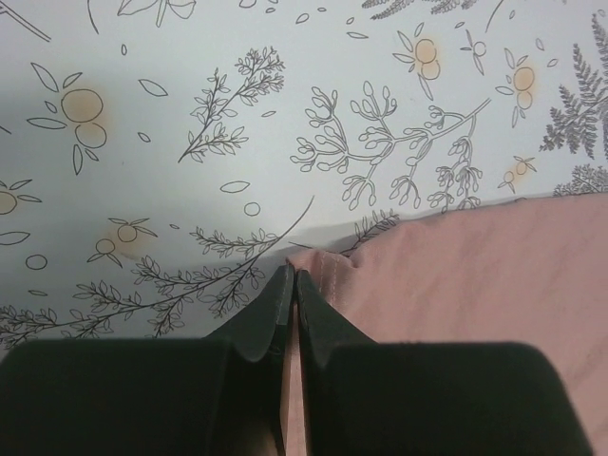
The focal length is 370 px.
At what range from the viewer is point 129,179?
0.442ft

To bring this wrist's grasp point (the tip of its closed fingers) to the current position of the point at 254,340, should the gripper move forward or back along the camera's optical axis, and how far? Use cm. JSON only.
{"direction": "back", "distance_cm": 7.1}

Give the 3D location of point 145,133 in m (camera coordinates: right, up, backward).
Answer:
(-0.054, 0.035, -0.134)

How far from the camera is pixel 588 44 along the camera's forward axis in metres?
0.19

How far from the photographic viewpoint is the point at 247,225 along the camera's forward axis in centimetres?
15.1

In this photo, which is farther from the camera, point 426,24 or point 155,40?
point 426,24

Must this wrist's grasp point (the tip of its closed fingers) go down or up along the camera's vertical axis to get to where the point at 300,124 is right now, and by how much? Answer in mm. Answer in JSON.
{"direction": "up", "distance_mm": 61}

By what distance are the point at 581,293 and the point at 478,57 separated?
0.15m

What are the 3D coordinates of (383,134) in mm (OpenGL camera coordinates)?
(38, 42, -162)

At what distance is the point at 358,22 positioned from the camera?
0.15m

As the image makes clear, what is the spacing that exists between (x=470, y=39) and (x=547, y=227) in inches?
4.24

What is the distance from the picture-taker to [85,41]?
0.404 ft

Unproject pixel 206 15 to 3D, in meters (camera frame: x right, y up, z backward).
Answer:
(-0.032, 0.078, -0.133)

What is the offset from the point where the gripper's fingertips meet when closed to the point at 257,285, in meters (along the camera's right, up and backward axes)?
(-0.015, -0.005, -0.008)

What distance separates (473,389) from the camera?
0.101ft

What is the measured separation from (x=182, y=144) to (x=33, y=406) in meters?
0.12

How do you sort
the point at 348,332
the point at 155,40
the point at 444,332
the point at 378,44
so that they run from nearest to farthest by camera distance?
the point at 348,332 → the point at 155,40 → the point at 378,44 → the point at 444,332

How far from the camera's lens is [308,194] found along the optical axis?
157mm

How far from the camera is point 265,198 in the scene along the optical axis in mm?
152

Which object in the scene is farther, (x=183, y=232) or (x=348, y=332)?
(x=183, y=232)

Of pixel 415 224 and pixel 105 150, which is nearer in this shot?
pixel 105 150

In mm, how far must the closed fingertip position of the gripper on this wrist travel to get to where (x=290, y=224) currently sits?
22

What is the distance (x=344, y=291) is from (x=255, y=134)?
3.09 inches

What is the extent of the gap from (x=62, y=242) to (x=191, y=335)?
0.196ft

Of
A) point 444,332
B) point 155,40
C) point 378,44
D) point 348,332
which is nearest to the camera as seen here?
point 348,332

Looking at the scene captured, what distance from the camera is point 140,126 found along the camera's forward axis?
0.13m

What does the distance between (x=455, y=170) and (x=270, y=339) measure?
0.14 metres
